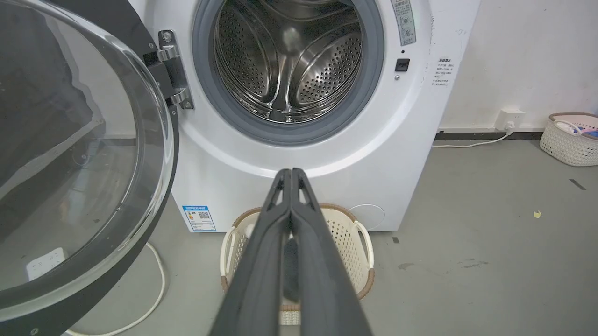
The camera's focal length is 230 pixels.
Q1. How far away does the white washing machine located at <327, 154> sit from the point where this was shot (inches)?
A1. Its depth is about 20.2 in.

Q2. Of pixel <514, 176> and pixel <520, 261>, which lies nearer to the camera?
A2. Pixel <520, 261> sits closer.

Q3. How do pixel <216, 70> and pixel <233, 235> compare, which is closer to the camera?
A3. Pixel <216, 70> is closer.

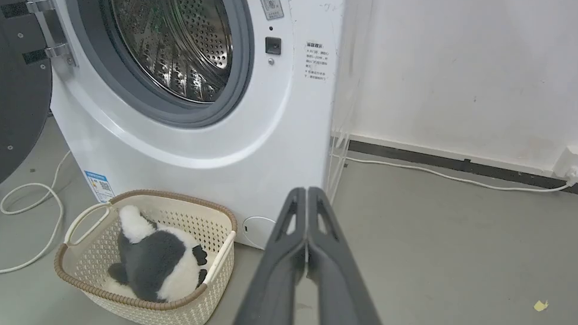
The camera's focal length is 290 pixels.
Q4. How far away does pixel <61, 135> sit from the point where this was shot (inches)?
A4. Its depth is about 44.3 in.

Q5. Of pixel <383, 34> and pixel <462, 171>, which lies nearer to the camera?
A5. Pixel <383, 34> sits closer.

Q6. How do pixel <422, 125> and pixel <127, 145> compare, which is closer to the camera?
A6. Pixel <127, 145> is closer.

